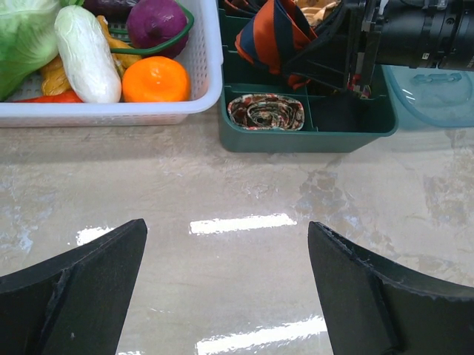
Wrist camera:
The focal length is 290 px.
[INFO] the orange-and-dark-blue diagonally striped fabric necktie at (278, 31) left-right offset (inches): right: 1.9
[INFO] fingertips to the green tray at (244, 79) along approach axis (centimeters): 32.3
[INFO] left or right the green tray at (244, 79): right
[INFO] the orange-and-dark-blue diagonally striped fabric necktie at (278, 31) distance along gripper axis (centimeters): 23.7
